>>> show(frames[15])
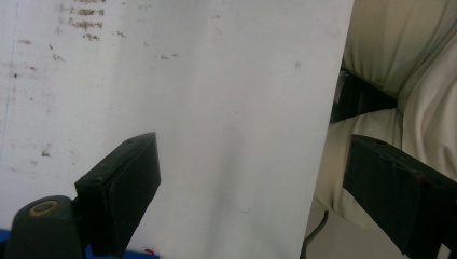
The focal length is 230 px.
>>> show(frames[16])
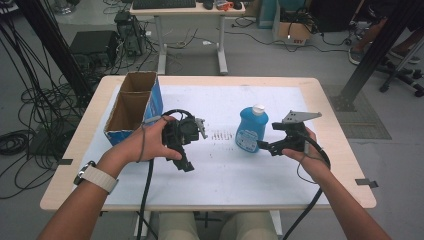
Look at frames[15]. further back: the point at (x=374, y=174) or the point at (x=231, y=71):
the point at (x=231, y=71)
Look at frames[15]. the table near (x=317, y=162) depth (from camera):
22.2 centimetres
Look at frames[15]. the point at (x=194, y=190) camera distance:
22.2 centimetres
